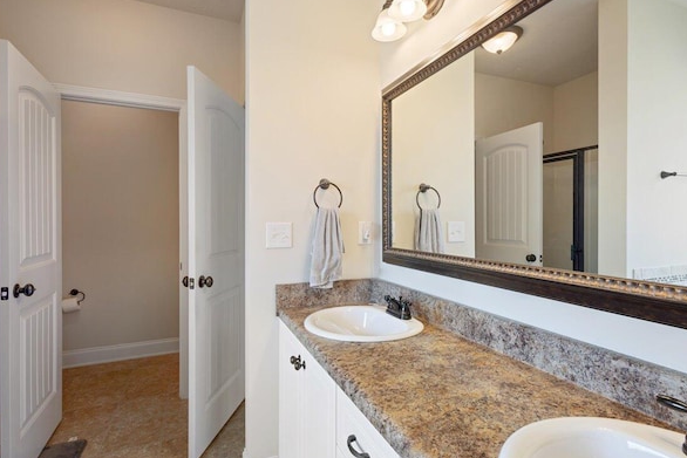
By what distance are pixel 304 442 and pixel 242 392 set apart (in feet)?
4.19

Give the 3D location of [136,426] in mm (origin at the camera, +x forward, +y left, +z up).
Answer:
(2099, 1243, -1191)

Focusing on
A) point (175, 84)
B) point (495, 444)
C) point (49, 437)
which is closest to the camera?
point (495, 444)

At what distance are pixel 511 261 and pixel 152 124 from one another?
3209mm

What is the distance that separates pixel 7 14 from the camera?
2056mm

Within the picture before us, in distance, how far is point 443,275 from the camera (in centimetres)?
134

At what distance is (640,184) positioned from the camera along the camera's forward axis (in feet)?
2.51

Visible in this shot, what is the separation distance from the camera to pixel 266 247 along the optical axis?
1601 millimetres

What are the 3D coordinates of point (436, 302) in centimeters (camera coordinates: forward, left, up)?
(136, -37, -29)

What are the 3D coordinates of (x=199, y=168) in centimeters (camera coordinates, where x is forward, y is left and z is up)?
(175, 72, 31)

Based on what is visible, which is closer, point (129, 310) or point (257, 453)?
point (257, 453)

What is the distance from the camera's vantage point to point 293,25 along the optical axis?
1642 millimetres

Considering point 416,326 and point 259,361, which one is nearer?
point 416,326

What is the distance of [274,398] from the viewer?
166cm

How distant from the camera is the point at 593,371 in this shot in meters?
0.82

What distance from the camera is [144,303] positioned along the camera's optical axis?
314 centimetres

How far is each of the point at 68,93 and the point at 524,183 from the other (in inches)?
101

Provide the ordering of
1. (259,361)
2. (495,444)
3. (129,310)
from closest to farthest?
(495,444) < (259,361) < (129,310)

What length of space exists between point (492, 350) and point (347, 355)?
1.51ft

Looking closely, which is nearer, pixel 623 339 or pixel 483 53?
pixel 623 339

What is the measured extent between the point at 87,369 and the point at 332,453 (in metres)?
2.82

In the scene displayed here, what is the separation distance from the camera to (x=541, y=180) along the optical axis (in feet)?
3.29

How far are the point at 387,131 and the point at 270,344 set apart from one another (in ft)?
3.87
